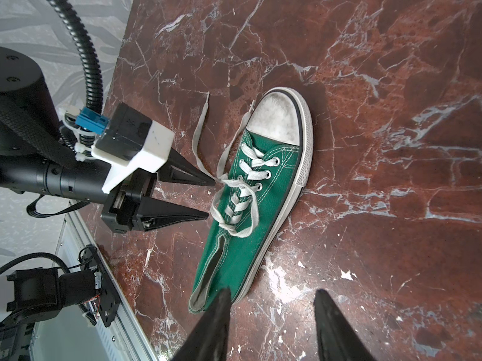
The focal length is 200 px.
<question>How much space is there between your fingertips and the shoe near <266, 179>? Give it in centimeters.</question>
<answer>14.4cm</answer>
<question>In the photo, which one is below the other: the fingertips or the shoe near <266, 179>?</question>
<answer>the fingertips</answer>
